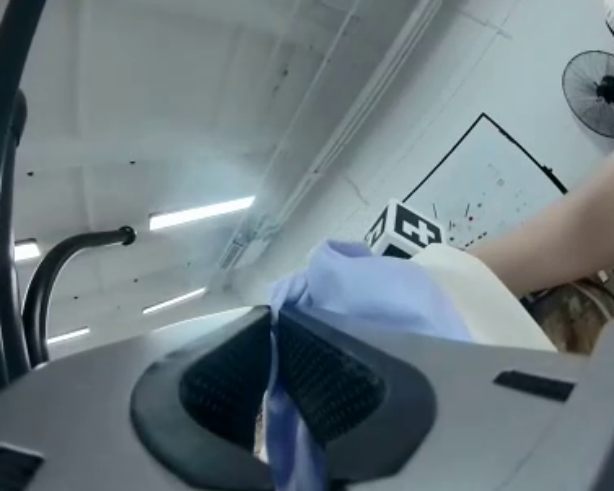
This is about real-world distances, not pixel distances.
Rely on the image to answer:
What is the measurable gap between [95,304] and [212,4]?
16.084ft

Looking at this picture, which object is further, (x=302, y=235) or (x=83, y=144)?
(x=302, y=235)

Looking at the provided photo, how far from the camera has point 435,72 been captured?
209.5 cm

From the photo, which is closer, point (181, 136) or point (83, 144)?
point (83, 144)

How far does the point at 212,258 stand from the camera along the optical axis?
15.860 feet

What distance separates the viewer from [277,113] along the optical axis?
2877 millimetres

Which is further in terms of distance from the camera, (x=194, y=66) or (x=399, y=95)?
(x=399, y=95)

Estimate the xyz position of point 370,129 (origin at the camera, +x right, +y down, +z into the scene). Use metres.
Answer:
(0.816, -1.378, 2.789)

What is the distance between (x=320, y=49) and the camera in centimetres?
241.6

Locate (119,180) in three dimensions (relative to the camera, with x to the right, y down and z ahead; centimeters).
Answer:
(-201.3, -63.1, 213.0)

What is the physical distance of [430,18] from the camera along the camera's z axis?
1.605m

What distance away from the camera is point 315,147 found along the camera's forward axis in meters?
3.180

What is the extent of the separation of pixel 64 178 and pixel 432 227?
2886 mm

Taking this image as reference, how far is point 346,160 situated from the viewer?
3.146 meters

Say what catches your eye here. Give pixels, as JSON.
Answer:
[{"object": "blue cloth", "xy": [302, 460]}]

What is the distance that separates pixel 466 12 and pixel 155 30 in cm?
299.5

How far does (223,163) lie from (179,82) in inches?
51.40

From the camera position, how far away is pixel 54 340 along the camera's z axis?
2.563 metres
